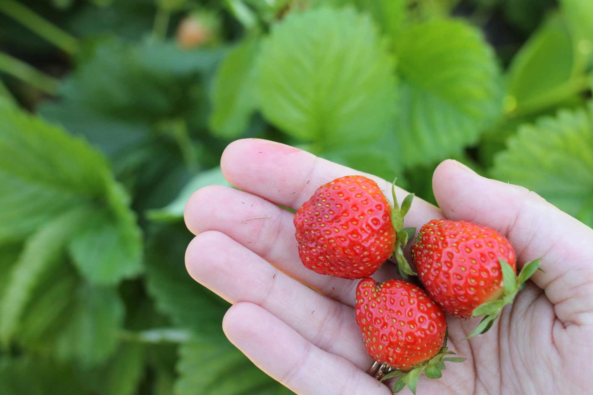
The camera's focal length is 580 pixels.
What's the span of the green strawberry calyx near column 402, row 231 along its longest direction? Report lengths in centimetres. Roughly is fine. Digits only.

3

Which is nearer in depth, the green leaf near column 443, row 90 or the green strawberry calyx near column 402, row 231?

green strawberry calyx

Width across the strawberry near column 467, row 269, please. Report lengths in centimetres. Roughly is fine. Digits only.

3

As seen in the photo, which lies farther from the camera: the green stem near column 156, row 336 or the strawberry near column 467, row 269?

green stem

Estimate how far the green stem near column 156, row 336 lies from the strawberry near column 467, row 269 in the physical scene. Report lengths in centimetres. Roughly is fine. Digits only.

17

